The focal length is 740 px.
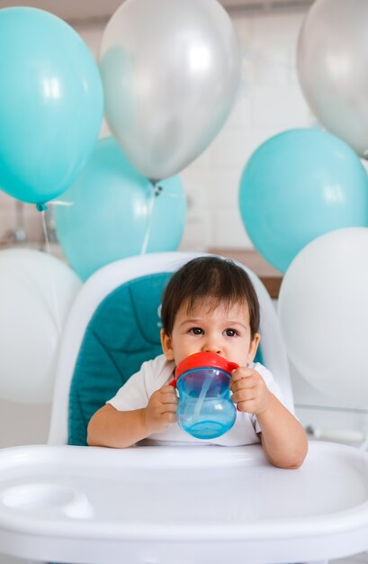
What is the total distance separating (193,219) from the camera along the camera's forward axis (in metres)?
3.51

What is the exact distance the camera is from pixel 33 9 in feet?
4.33

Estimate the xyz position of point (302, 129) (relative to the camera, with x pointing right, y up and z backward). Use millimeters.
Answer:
(243, 312, -1514)

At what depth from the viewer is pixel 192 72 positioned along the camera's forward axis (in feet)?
4.54

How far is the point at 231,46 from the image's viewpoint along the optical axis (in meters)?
1.47

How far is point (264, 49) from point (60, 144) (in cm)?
231

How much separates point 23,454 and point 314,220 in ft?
2.32

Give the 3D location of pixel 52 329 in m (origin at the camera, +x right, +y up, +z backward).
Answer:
(-0.25, -0.09, -1.40)

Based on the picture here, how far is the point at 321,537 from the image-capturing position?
0.81 meters

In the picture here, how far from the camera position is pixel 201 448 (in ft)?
3.55

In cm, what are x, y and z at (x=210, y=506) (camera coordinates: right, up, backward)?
(3, -27, -89)

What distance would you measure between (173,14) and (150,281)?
1.65 feet

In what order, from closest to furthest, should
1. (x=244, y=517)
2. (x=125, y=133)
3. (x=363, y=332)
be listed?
(x=244, y=517), (x=363, y=332), (x=125, y=133)

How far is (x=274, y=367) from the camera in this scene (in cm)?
131

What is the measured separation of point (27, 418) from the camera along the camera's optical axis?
1.75 meters

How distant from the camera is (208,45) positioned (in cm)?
140

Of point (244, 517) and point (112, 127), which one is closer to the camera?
point (244, 517)

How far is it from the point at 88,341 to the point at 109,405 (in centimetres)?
20

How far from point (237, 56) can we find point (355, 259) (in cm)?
53

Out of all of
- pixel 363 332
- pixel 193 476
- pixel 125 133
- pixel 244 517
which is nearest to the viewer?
pixel 244 517

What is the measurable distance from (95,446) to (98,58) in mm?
793

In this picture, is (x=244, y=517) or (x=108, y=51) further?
(x=108, y=51)

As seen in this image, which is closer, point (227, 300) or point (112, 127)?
point (227, 300)
